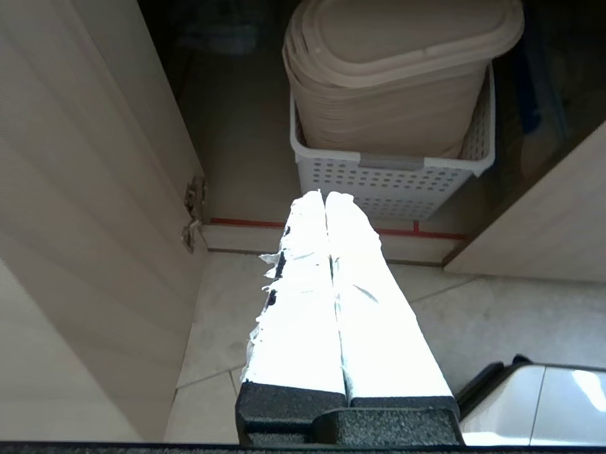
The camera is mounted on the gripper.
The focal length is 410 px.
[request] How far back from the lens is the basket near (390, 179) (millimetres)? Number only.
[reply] 566
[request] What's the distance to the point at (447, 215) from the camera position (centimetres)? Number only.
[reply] 69.8
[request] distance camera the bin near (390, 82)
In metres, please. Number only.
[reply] 0.429
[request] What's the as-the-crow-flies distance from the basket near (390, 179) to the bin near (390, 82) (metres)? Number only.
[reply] 0.164
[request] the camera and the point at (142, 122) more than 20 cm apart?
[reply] Yes
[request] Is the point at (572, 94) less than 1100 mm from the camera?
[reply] Yes
